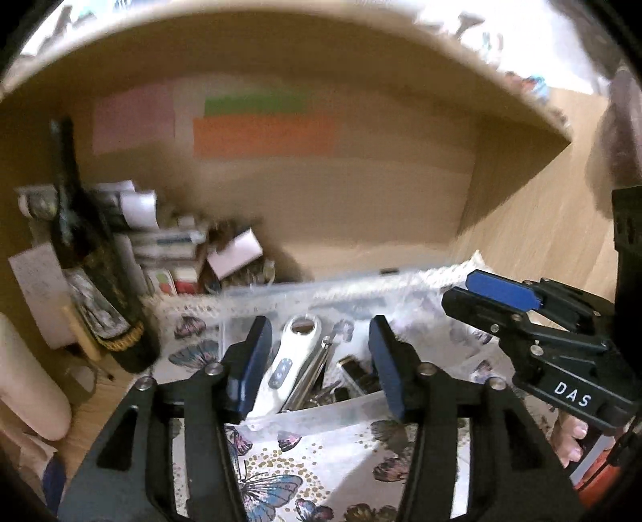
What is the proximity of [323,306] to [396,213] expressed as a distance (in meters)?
0.219

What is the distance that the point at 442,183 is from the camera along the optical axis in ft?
1.396

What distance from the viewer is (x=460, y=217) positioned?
479mm

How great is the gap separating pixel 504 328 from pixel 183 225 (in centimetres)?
34.0

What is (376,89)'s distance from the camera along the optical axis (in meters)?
0.305

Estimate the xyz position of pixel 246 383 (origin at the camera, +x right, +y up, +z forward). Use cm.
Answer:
(-2.6, -4.3, 7.6)

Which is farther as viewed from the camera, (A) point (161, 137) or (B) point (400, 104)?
(B) point (400, 104)

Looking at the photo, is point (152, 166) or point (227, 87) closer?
point (227, 87)

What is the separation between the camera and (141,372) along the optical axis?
8.51 inches

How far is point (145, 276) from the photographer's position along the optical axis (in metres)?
0.235

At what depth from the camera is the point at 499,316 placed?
0.103 m

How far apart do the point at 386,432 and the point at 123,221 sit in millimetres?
354

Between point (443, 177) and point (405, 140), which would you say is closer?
point (405, 140)

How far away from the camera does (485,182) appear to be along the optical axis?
397 millimetres

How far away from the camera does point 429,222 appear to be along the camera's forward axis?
1.529 ft

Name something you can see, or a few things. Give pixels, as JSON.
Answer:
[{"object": "dark bottle", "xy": [86, 261]}, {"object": "clear plastic box", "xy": [281, 291]}, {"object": "butterfly-print cloth", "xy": [281, 474]}]

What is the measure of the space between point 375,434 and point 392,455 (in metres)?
0.030

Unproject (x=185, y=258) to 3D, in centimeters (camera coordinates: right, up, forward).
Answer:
(-15.2, 0.1, 25.0)
